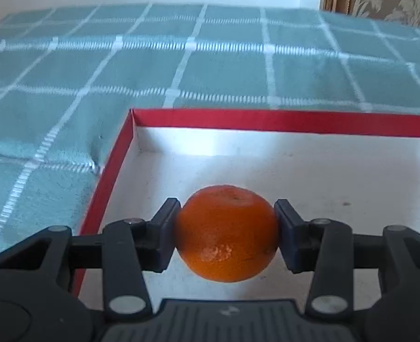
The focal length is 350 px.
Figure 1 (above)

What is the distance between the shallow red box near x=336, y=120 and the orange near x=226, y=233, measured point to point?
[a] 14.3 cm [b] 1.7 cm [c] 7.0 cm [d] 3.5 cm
a
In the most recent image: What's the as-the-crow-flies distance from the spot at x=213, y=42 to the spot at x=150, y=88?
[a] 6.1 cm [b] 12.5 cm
b
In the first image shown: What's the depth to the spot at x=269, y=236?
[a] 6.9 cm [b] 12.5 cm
b
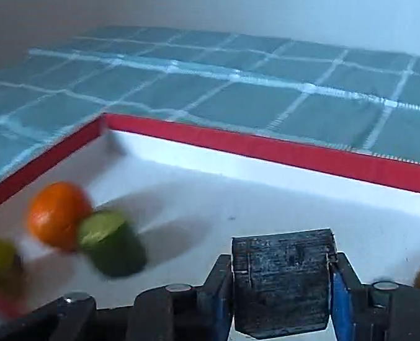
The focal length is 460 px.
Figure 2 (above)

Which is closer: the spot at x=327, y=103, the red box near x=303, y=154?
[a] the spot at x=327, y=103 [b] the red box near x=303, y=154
b
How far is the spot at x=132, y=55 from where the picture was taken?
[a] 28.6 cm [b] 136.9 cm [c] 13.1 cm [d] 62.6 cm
d
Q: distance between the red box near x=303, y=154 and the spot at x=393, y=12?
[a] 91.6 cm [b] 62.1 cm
b
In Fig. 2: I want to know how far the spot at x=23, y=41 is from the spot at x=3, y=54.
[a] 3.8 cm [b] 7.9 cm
b
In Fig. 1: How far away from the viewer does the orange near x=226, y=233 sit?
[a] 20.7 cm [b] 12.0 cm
b
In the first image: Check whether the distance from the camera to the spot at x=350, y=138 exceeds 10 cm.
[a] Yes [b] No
a
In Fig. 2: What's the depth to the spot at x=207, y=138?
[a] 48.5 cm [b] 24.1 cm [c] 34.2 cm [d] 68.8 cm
c
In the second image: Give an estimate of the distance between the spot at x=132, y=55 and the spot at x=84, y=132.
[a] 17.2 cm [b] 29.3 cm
b
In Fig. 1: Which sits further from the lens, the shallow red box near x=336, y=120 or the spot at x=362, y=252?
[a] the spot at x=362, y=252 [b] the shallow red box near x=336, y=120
b
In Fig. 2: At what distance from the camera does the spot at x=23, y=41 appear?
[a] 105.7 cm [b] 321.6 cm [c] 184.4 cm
a
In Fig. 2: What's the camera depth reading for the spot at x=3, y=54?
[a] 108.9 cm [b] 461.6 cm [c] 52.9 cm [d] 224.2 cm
a
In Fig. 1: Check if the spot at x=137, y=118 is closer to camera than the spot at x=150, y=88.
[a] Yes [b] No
a
